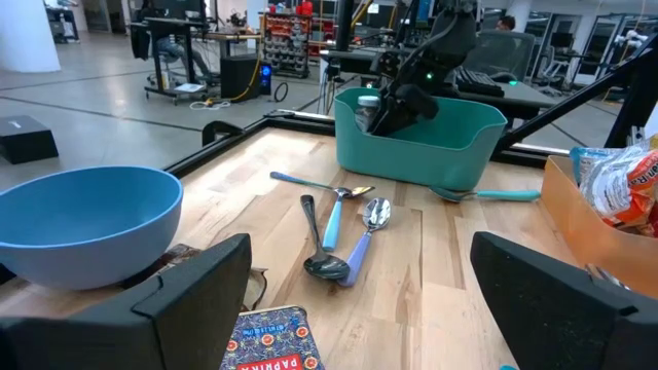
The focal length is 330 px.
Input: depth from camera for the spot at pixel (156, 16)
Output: 3643 millimeters
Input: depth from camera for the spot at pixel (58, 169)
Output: 2469 millimeters
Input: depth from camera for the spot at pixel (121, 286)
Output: 292 millimeters
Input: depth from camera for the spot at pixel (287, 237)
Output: 384 millimeters
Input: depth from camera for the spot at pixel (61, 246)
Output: 213 millimeters
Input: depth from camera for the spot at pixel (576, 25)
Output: 4009 millimeters
